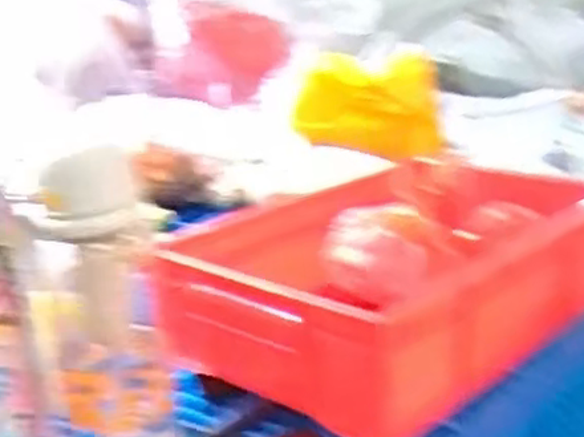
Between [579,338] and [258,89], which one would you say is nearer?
[579,338]

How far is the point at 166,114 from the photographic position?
45.58 inches

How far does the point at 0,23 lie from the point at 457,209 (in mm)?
704

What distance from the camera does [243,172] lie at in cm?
108.8

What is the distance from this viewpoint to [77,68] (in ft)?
3.843

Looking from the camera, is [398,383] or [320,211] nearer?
[398,383]

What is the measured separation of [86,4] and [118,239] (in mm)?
679

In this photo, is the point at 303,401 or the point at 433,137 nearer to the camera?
the point at 303,401

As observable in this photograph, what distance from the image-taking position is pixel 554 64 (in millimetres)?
1848

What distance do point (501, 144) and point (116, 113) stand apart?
20.83 inches

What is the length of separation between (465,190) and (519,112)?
49.9cm

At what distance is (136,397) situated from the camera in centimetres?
63.4

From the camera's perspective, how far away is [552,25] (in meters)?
1.832

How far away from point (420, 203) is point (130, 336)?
272mm

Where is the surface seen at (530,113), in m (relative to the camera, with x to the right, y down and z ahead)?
(0.338, -0.149, 1.179)

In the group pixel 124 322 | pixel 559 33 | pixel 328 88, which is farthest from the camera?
pixel 559 33

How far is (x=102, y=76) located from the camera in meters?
1.175

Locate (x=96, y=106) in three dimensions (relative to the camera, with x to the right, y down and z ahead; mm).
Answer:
(-253, -145, 1118)

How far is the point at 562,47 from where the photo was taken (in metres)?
1.831

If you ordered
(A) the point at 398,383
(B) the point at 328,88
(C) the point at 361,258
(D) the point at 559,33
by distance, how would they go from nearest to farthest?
(A) the point at 398,383, (C) the point at 361,258, (B) the point at 328,88, (D) the point at 559,33

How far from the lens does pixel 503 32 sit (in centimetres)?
180.2

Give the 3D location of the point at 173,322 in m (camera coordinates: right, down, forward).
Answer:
(-0.088, 0.078, 0.640)

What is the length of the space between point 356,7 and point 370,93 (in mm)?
247
